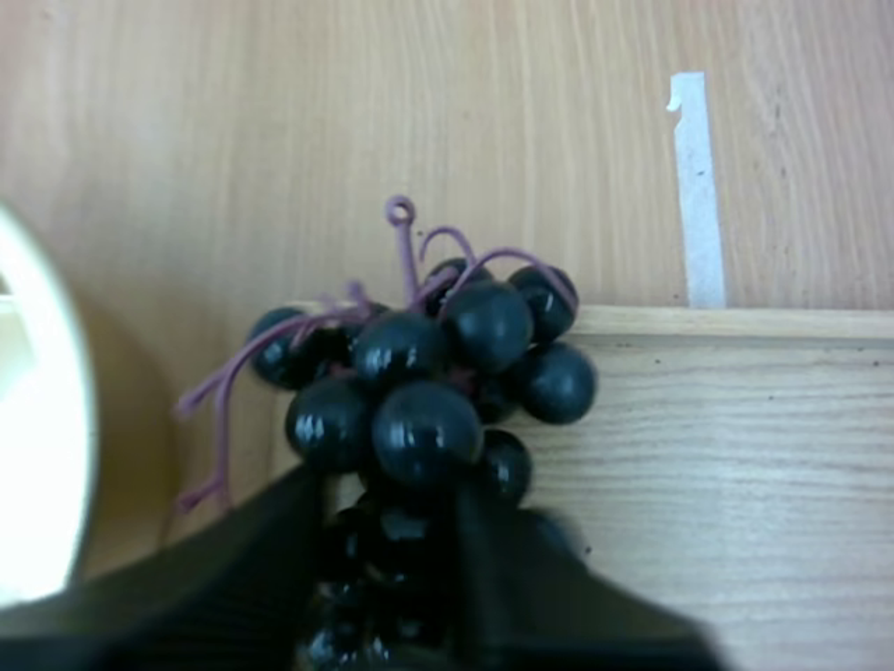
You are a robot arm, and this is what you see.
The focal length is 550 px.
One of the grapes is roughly 2.0 cm across.
